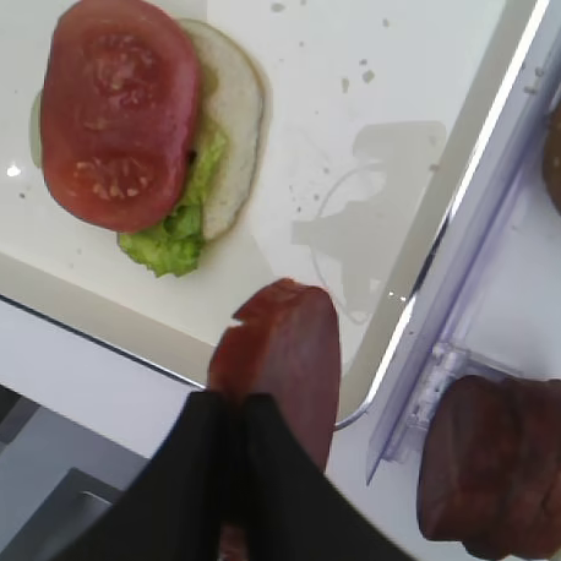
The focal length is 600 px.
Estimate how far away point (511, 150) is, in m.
0.220
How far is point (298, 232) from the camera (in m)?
0.247
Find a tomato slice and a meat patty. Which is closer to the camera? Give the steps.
Tomato slice: at (123, 76), depth ≈ 22.1 cm
Meat patty: at (473, 437), depth ≈ 19.5 cm
Compare the depths: 19.5 < 22.1
Closer: meat patty
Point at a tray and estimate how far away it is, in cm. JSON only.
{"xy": [365, 159], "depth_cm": 23.4}
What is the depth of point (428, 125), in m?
0.225
